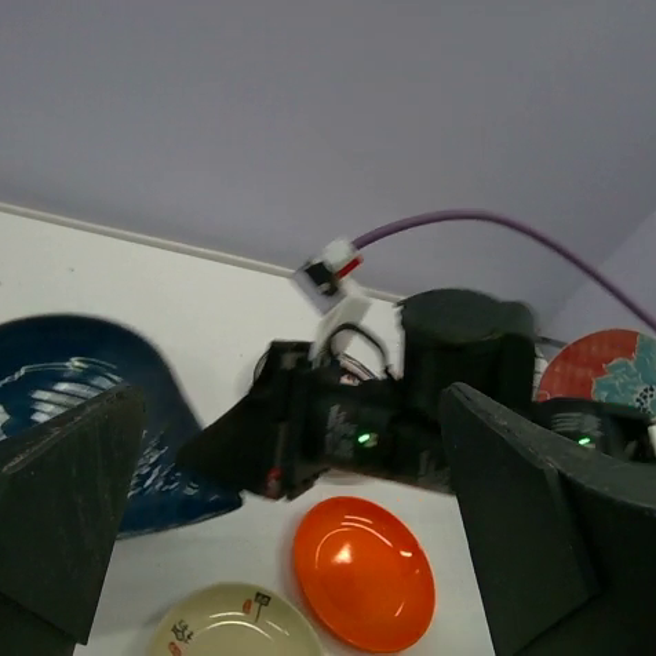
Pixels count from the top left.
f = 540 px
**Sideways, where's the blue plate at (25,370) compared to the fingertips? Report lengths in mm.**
Left: 183 millimeters.

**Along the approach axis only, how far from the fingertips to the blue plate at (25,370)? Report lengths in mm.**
122 millimeters.

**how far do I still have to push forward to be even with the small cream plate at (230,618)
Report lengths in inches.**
0.5 inches.

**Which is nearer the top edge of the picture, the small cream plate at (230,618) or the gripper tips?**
The gripper tips.

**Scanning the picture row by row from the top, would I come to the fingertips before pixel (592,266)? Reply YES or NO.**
NO.

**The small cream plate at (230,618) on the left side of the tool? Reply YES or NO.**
YES.

